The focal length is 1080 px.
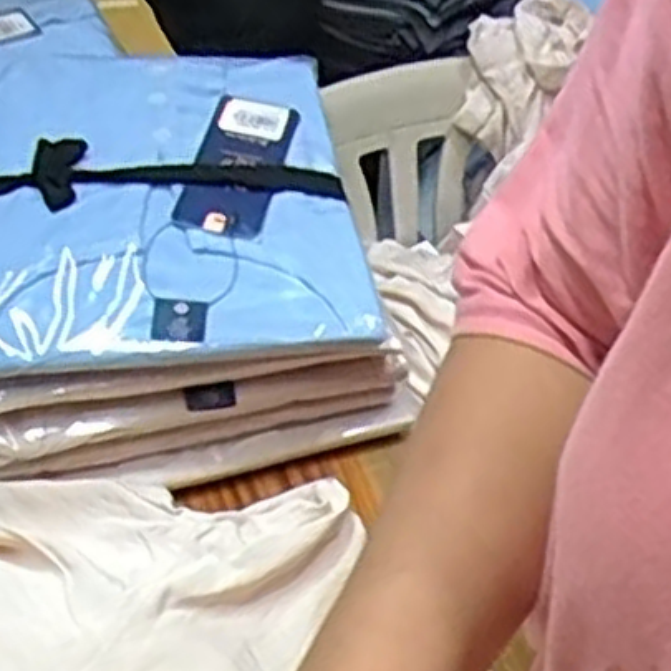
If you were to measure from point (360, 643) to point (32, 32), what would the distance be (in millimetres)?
626

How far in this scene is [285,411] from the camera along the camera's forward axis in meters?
0.558

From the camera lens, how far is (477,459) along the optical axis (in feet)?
1.113

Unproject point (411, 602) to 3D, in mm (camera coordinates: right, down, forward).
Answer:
(21, 73, 290)

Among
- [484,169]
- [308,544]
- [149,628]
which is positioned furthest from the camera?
[484,169]

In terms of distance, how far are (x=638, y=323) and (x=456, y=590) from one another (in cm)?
9.8

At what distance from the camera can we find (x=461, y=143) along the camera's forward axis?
45.45 inches

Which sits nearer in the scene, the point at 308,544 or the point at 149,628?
the point at 149,628

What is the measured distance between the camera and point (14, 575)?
480 mm

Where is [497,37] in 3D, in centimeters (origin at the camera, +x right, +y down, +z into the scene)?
(16.1, -29.3, 111.1)

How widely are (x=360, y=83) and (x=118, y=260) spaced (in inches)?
23.10

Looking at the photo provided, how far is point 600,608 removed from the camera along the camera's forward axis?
0.816ft

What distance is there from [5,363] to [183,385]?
0.084 m

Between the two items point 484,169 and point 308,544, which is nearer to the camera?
point 308,544

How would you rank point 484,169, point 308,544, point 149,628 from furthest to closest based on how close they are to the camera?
point 484,169 → point 308,544 → point 149,628

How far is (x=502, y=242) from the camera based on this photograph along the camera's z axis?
399mm

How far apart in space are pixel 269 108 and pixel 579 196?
329mm

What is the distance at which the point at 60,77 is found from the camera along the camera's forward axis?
651mm

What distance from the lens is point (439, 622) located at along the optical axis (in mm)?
287

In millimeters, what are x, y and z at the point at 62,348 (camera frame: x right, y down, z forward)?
(-125, 7, 499)

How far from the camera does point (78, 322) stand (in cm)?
50.8

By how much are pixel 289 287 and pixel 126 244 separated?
0.082 meters
